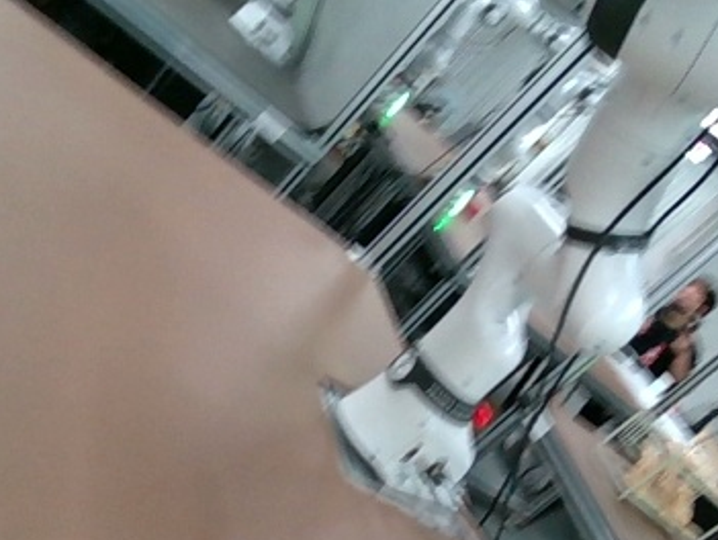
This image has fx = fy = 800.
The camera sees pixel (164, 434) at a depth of 30.1 inches.
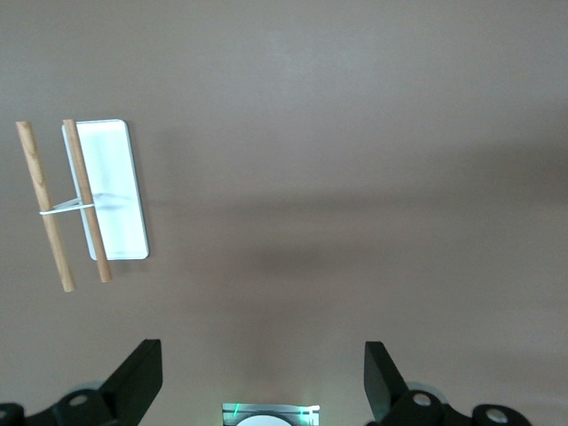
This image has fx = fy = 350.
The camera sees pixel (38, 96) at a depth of 21.9 inches.
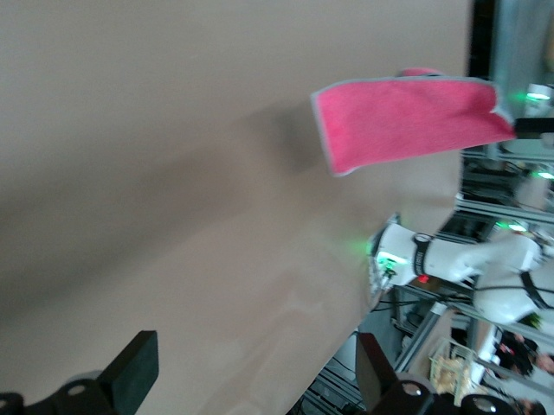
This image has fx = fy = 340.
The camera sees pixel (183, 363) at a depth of 23.8 inches.
